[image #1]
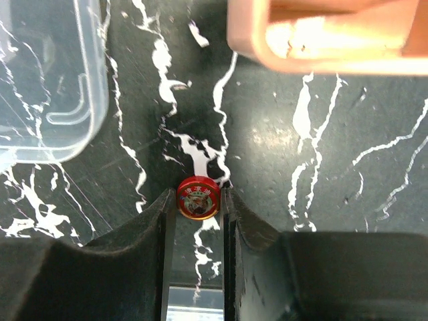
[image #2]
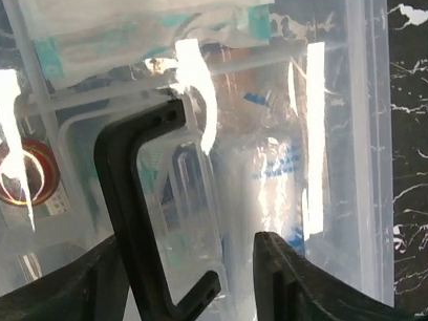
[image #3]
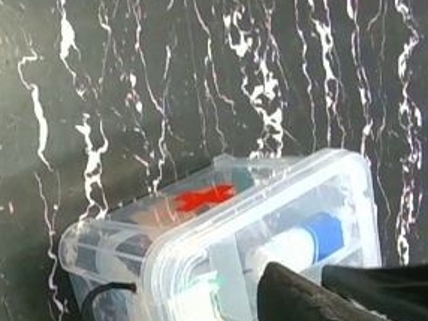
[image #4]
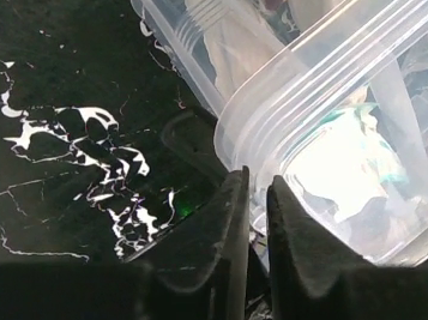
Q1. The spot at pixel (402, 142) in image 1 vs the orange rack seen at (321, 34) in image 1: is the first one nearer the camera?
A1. no

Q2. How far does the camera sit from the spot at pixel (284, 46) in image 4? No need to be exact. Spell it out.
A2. one hundred fifty millimetres

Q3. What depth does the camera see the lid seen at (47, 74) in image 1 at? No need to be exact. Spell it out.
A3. one hundred twenty-five millimetres

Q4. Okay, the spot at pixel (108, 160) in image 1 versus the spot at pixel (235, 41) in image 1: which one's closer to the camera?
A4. the spot at pixel (235, 41) in image 1

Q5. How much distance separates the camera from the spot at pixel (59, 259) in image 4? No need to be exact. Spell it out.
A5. three hundred fifty millimetres

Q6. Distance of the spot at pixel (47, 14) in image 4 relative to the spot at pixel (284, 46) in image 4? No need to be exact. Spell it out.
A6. one hundred twenty-five millimetres

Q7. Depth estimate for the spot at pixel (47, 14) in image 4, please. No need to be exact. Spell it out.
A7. two hundred twenty millimetres

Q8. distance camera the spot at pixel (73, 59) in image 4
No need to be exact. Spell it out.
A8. two hundred forty-two millimetres

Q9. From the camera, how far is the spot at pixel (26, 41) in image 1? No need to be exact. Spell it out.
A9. one hundred nineteen millimetres

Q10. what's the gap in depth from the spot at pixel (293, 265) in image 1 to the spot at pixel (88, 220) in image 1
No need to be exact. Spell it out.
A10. one hundred twenty-six millimetres

